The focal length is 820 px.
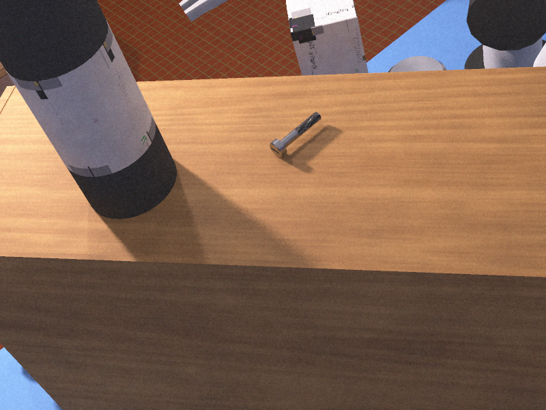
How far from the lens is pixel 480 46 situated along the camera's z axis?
1.015m

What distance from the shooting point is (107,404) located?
0.671 m

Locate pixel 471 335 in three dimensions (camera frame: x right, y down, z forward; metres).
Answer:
(0.114, 0.075, 0.471)

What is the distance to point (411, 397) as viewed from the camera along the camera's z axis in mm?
547

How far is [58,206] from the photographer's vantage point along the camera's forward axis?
530 millimetres

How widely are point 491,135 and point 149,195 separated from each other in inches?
8.17

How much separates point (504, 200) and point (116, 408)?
379 millimetres

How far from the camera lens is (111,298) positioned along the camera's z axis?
52.6 cm

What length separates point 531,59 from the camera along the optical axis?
0.941 m

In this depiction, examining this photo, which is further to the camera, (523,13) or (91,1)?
(523,13)

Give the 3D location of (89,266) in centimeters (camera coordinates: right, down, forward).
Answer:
(-11.2, 3.7, 50.0)

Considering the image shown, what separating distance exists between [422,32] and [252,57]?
1277 millimetres

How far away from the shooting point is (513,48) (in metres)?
0.908

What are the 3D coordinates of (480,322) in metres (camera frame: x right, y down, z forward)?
(0.116, 0.065, 0.458)

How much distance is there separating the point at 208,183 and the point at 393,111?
0.407 feet

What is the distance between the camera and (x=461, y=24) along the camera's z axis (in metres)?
1.103

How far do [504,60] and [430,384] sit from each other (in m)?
0.527

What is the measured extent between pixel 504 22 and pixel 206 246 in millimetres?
544

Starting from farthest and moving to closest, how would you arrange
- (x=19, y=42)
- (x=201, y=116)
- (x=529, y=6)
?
(x=529, y=6), (x=201, y=116), (x=19, y=42)

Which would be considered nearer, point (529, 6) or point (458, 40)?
point (529, 6)

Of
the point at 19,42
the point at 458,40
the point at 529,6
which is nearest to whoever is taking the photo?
the point at 19,42

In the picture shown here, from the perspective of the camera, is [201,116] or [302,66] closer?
[201,116]

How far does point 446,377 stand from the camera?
51.6 centimetres
